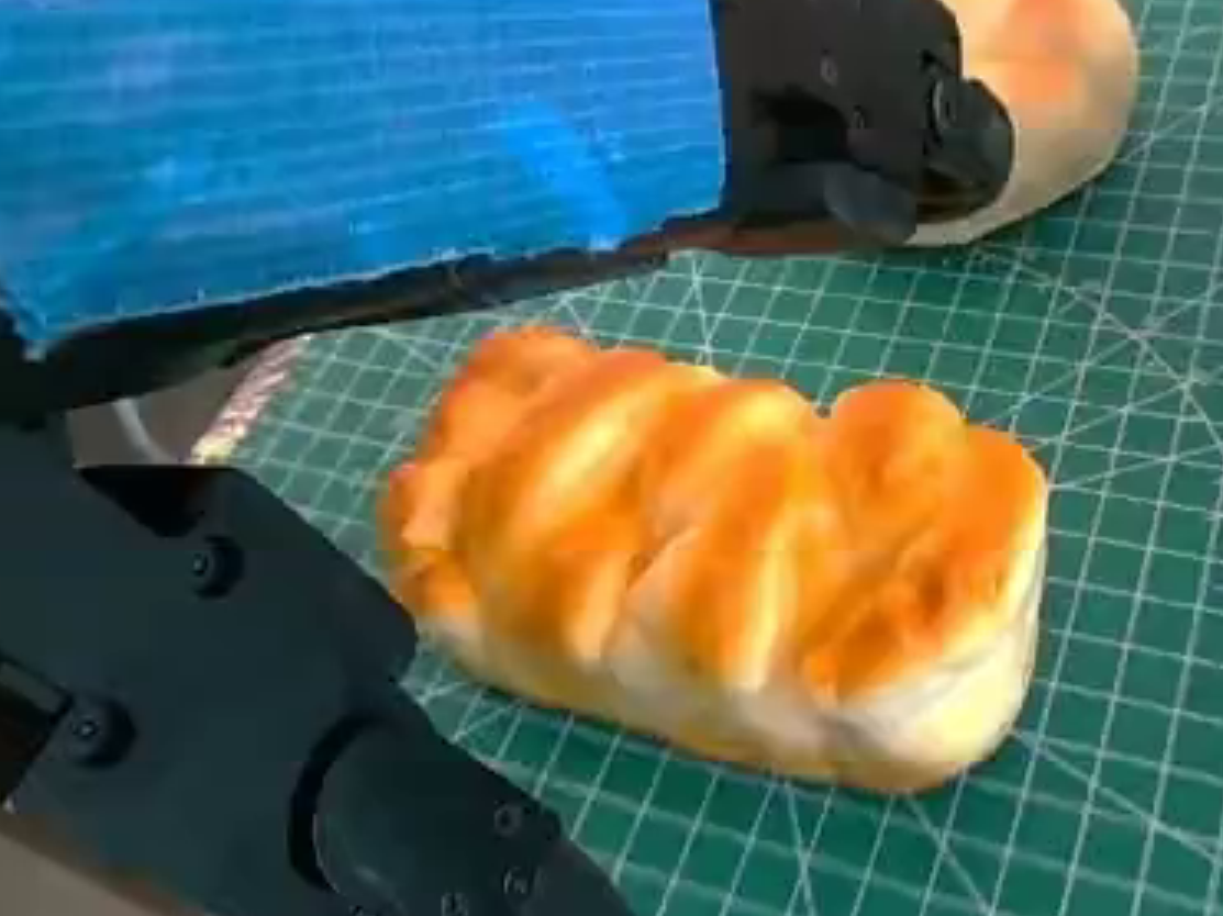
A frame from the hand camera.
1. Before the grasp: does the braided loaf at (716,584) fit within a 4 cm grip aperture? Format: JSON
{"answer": false}
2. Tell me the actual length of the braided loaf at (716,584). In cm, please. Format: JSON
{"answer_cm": 10.9}
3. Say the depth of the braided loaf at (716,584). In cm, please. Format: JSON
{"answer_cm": 18.8}
